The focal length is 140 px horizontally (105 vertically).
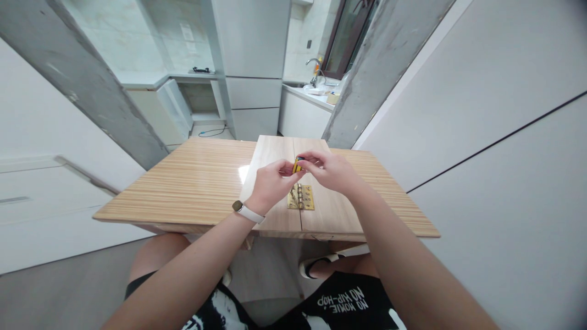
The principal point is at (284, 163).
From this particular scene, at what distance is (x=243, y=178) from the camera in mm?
471

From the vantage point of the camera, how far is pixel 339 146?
89.7 centimetres

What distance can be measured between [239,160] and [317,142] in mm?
385

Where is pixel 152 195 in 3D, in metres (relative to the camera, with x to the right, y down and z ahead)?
(-0.371, 0.121, 0.404)

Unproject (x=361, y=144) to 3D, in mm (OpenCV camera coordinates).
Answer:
(415, -129, 761)

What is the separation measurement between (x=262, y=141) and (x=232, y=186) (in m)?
0.323

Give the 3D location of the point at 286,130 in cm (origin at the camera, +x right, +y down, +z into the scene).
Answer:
(3.5, -54.1, 178.7)

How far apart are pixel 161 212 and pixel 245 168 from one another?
0.868 feet

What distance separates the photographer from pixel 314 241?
97.5 centimetres

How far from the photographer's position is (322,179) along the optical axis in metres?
0.263

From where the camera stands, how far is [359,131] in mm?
737

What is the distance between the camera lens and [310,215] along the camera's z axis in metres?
0.375

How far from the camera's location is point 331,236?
444 mm

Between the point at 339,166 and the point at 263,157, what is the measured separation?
0.372 meters

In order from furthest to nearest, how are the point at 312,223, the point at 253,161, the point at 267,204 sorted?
the point at 253,161, the point at 312,223, the point at 267,204

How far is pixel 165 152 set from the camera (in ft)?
2.156

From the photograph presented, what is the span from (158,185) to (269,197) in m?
0.381

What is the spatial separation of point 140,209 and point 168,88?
1.763 metres

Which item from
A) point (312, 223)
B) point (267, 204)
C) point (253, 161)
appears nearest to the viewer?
point (267, 204)

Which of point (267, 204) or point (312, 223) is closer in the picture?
point (267, 204)

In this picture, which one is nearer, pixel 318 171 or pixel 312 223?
pixel 318 171

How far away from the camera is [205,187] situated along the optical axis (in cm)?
43.2
